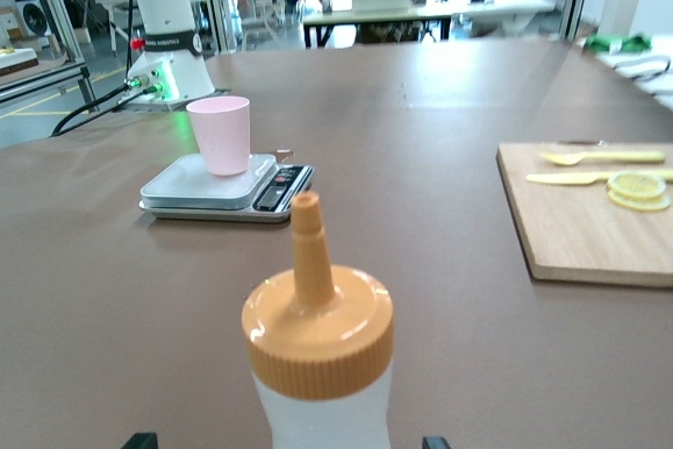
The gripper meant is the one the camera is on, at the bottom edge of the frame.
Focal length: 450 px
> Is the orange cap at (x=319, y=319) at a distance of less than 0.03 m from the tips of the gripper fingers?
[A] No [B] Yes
A
